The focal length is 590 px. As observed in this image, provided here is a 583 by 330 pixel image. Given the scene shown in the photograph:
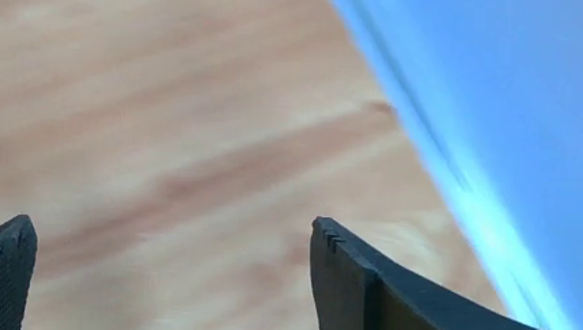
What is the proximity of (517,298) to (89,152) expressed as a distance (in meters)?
0.262

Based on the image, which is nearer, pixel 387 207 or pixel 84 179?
pixel 84 179

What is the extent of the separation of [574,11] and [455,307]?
1.027 ft

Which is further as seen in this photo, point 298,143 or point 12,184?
point 298,143

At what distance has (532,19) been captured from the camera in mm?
376

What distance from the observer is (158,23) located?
314 mm

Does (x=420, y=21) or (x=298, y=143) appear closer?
(x=298, y=143)

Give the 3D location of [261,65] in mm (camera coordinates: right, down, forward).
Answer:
(-18, -56, 334)

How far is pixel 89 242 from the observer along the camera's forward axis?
0.262 meters

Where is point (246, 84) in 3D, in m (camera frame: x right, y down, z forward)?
(-0.026, -0.045, 0.326)

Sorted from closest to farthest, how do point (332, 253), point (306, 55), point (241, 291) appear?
point (332, 253) → point (241, 291) → point (306, 55)

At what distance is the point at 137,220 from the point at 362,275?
0.617ft

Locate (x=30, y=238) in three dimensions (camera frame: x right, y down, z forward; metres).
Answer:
(-0.065, 0.018, 0.138)

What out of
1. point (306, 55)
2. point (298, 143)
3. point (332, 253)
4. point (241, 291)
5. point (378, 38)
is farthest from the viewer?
point (378, 38)

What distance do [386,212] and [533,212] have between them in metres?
0.143

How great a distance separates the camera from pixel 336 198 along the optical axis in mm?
326

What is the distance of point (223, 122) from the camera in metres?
0.312

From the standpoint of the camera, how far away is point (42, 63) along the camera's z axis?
279 millimetres

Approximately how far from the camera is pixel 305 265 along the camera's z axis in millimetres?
305

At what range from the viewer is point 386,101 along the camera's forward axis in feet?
1.194

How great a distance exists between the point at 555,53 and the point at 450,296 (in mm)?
316

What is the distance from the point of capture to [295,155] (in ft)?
1.064

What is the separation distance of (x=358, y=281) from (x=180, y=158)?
0.199 metres
